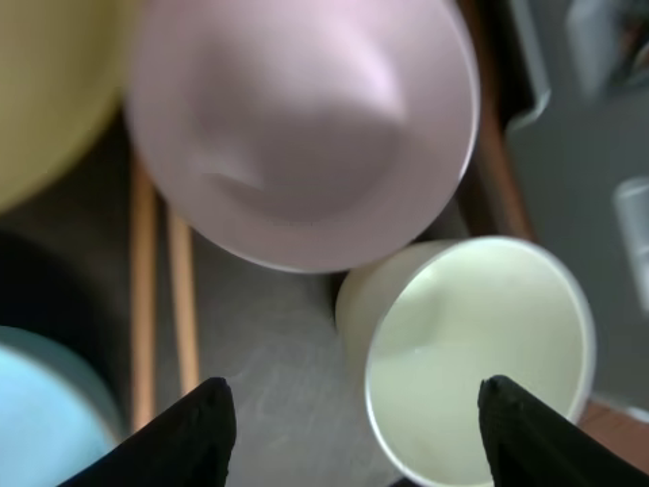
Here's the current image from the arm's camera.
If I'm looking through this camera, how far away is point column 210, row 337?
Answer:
7.9 in
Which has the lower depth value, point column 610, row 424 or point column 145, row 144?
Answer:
Point column 145, row 144
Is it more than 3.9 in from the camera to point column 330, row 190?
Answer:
Yep
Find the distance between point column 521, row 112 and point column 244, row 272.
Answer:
5.9 in
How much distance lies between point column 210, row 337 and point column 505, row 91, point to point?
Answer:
7.4 in
